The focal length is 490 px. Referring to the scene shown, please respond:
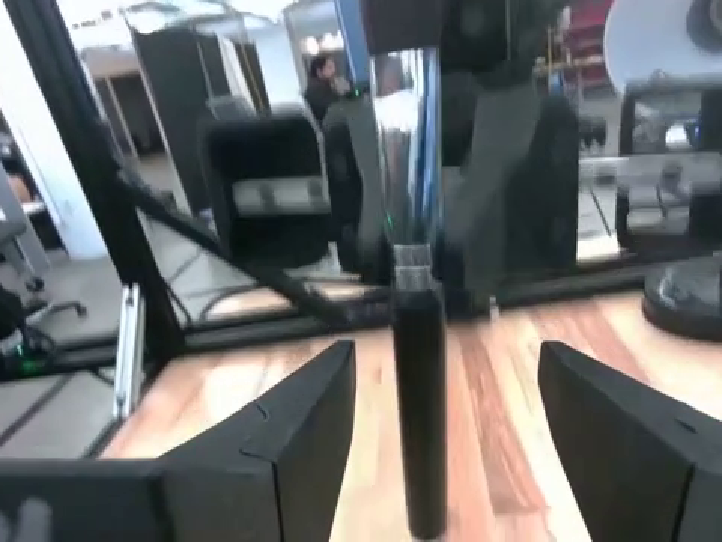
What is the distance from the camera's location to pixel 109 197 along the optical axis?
1.854 ft

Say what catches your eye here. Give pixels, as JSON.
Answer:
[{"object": "black handle", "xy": [420, 407]}]

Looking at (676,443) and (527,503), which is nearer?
(676,443)

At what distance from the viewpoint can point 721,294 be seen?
46.8cm

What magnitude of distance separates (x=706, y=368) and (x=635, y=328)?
0.275 ft

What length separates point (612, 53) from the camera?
39.7cm

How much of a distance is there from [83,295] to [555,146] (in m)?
3.689

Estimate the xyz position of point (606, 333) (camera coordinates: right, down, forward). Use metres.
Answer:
(0.262, 0.066, 0.498)

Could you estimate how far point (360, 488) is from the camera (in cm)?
38.2

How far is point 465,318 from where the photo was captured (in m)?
0.590

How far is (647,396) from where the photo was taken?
0.073 metres

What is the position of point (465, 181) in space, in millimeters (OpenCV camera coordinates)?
(25, -21, 114)

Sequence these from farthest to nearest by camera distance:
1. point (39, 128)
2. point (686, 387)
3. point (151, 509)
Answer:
point (39, 128)
point (686, 387)
point (151, 509)

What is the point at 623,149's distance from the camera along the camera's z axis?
0.156 metres

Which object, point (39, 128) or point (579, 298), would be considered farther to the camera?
point (39, 128)

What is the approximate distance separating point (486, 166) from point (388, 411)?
1.220 feet

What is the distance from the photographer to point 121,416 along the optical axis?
54.6 centimetres

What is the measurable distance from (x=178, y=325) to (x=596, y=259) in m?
0.548
